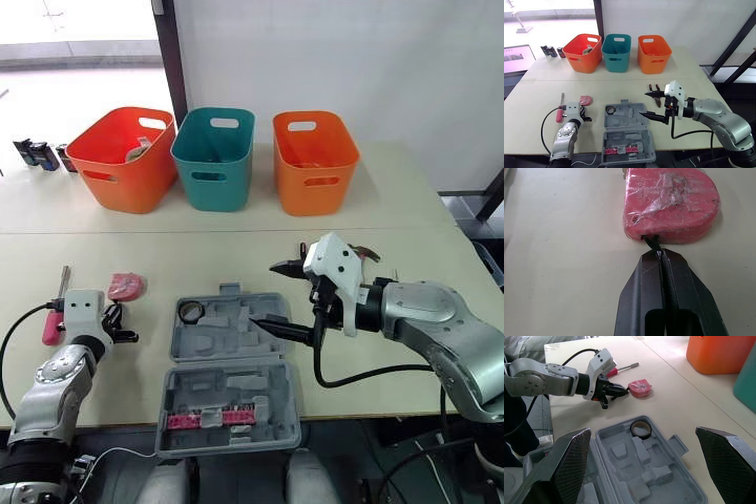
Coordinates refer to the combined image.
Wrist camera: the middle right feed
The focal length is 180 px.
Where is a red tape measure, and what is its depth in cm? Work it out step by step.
Position in the image: (672, 202)
Edge pixels: (624, 204), (720, 204)
Span in pixels = 720 - 624 = 96 px
Actual span ≈ 5.5 cm
Depth = focal length * actual span / span in pixels = 180 * 5.5 / 96 = 10.3 cm
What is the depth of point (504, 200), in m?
0.12
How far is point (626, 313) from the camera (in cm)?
6.0
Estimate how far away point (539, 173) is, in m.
0.14
